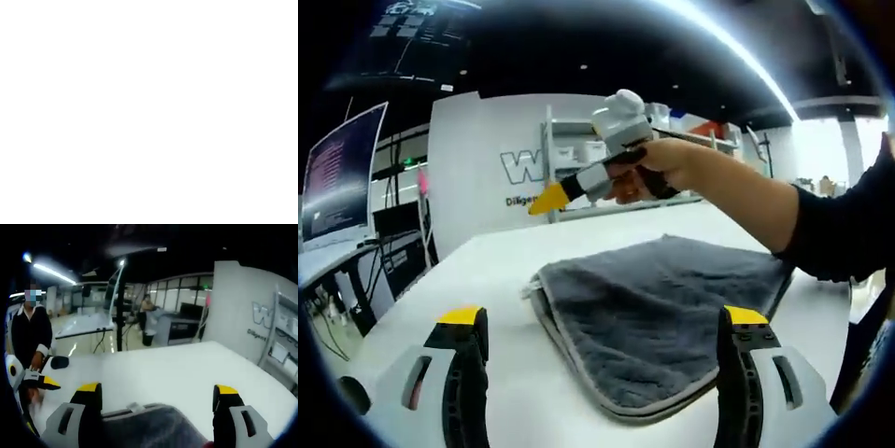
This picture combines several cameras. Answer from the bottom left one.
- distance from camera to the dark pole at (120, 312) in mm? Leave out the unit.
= 508
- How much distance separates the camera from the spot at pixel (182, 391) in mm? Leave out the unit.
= 266
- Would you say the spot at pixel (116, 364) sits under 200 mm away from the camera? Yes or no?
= No
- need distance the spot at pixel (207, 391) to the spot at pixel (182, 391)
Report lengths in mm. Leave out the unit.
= 93
